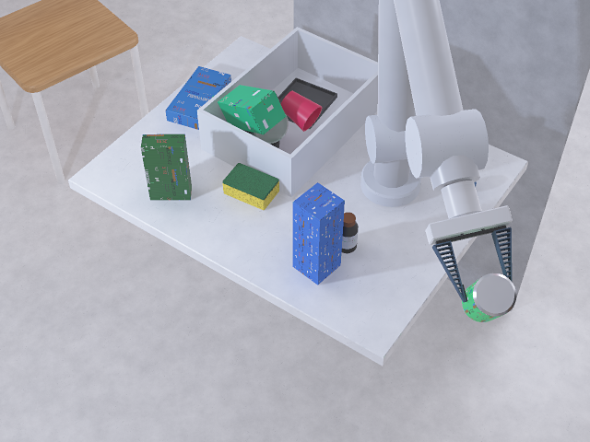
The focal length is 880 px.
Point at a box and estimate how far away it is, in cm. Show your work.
Pixel: (166, 167)
Edge pixels: (145, 169), (188, 164)
Span in the image = sqrt((188 - 145)^2 + (169 - 164)^2) = 43 px
Physical span ≈ 9.3 cm
Distance = focal length * physical span / span in the image = 880 * 9.3 / 43 = 190.3 cm
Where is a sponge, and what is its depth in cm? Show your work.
Pixel: (251, 186)
Edge pixels: (227, 176), (275, 196)
Span in the image = sqrt((275 - 227)^2 + (196 - 176)^2) = 52 px
Physical span ≈ 11.6 cm
Distance = focal length * physical span / span in the image = 880 * 11.6 / 52 = 196.3 cm
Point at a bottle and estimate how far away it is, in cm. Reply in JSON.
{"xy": [349, 233], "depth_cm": 180.3}
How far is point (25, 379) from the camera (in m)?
2.670
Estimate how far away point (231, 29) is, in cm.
382.0
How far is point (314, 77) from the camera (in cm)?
222.2
